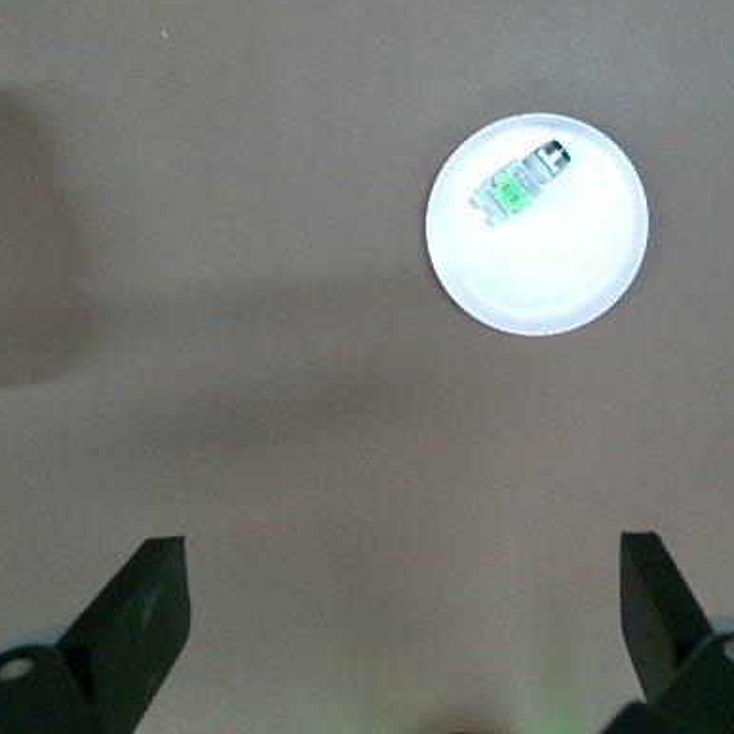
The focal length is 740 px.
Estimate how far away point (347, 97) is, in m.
0.608
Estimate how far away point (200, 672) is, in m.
0.693
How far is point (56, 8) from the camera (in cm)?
59.6
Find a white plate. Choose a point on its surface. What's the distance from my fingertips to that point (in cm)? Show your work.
Where the fingertips would meet: at (404, 548), depth ≈ 16.4 cm
White plate: at (563, 286), depth ≈ 63.1 cm
Ahead = object depth - fingertip depth = 63.1 - 16.4 = 46.7 cm
Right of the fingertips ≈ 10.5 cm
Down from the fingertips ≈ -5.5 cm
Distance = √(ahead² + right² + down²) = √(46.7² + 10.5² + (-5.5)²) = 48.2 cm
